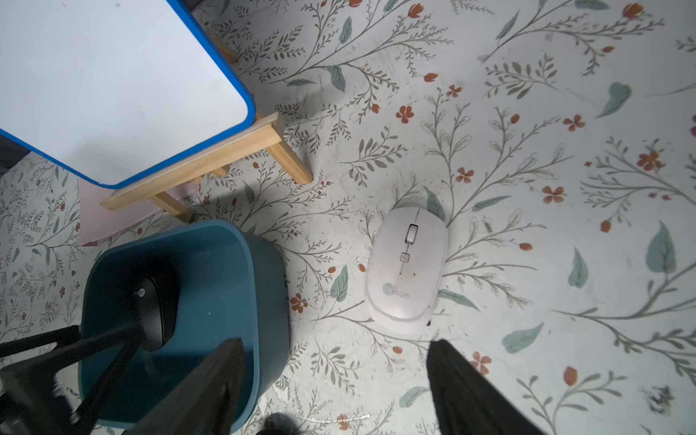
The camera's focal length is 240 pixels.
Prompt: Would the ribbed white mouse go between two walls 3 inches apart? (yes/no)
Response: yes

